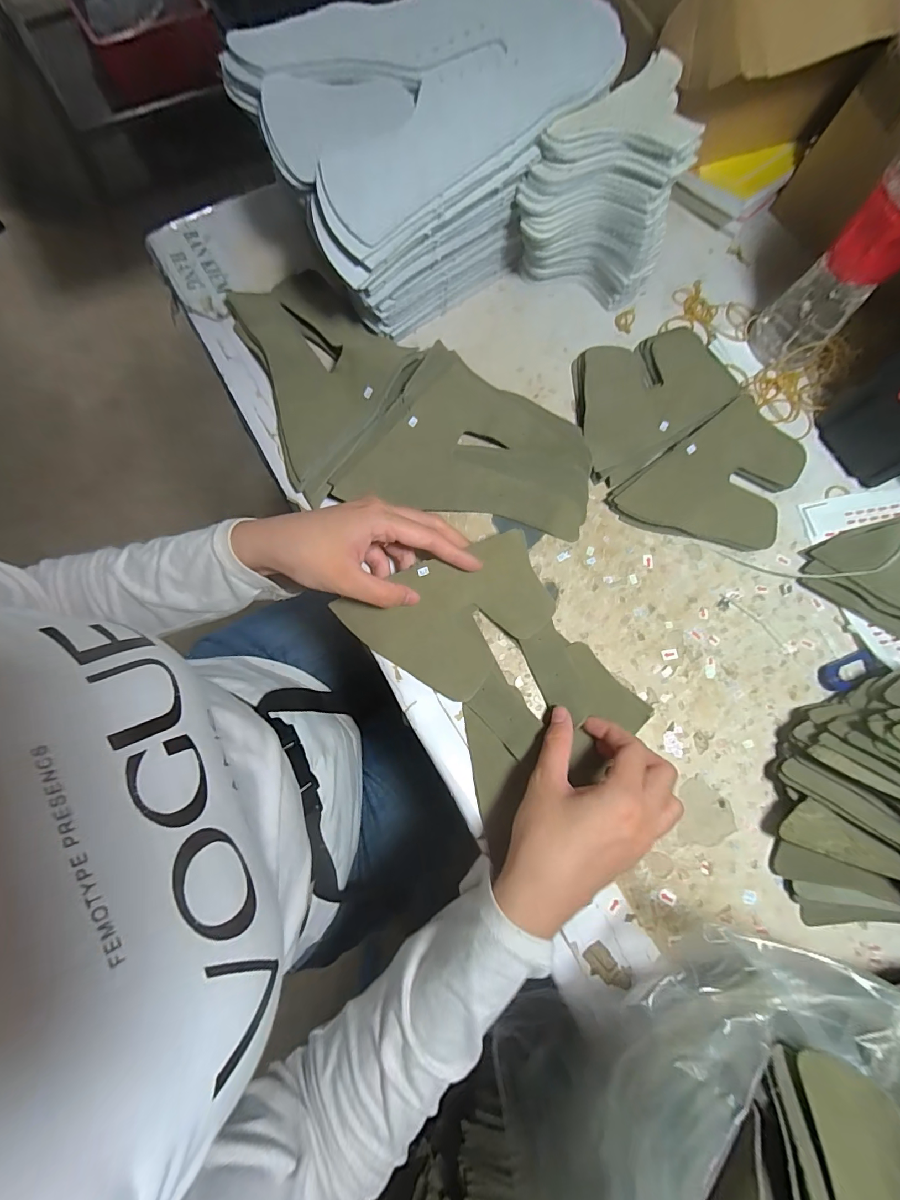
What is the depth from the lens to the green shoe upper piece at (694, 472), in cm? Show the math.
Opposite edges: (633, 523), (770, 421)
Physical size across the view ≈ 13.7 cm
Apparent size = √((770 - 633)² + (523 - 421)²) = 171 px
Focal length ≈ 440 px
Depth = focal length × physical size / apparent size = 440 × 13.7 / 171 = 35.3 cm
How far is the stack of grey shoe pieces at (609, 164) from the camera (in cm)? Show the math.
Opposite edges: (664, 50), (570, 278)
Physical size across the view ≈ 20.5 cm
Apparent size = √((664 - 570)² + (278 - 50)²) = 247 px
Depth = focal length × physical size / apparent size = 440 × 20.5 / 247 = 36.5 cm
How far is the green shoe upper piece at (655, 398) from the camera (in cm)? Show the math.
Opposite edges: (594, 476), (731, 375)
Physical size across the view ≈ 14.4 cm
Apparent size = √((731 - 594)² + (476 - 375)²) = 170 px
Depth = focal length × physical size / apparent size = 440 × 14.4 / 170 = 37.3 cm
